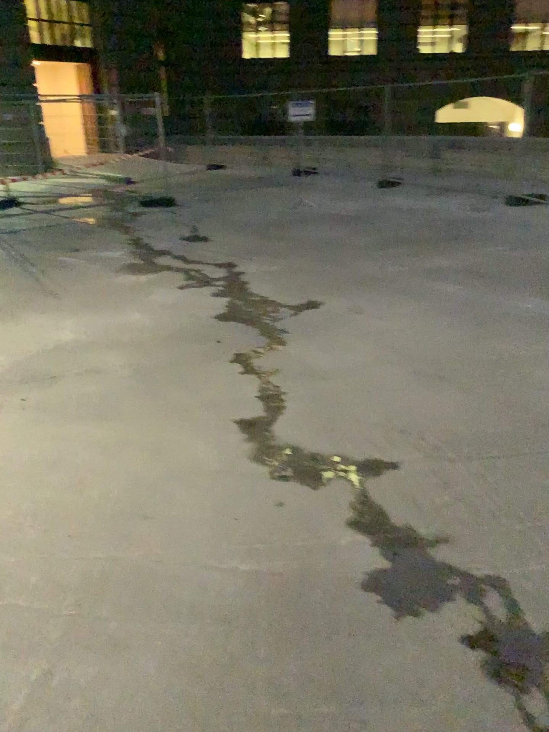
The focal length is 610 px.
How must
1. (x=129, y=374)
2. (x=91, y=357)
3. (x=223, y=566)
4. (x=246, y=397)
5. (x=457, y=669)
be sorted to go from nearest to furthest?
(x=457, y=669) → (x=223, y=566) → (x=246, y=397) → (x=129, y=374) → (x=91, y=357)

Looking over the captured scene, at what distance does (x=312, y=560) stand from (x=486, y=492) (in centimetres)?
85

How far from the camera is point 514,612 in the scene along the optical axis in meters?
1.90

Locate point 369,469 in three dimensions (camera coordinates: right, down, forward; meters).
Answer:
(0.43, 0.50, 2.71)

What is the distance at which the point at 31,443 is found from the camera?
2994 millimetres

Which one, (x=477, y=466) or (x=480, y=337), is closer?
(x=477, y=466)

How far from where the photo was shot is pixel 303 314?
4969 mm

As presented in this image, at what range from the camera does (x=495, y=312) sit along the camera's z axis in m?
4.93

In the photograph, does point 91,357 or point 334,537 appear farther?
point 91,357

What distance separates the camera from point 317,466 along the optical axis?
2748 millimetres

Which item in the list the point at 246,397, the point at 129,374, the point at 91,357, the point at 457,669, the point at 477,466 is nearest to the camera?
the point at 457,669

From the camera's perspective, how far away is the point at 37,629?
187 centimetres

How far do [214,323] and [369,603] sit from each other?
10.2 ft

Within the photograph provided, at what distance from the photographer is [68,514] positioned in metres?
2.43

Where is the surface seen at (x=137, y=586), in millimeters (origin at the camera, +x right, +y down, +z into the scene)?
(-456, 765, 2037)

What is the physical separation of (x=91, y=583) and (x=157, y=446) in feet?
3.12

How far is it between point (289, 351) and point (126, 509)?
1.92m

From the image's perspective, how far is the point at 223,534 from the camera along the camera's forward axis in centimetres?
230

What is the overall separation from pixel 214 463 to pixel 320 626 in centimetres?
107

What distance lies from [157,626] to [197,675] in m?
0.23

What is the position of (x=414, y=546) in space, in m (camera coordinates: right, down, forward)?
(0.51, 0.68, 2.20)

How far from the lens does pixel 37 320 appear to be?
4.86m

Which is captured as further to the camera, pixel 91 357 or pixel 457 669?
pixel 91 357
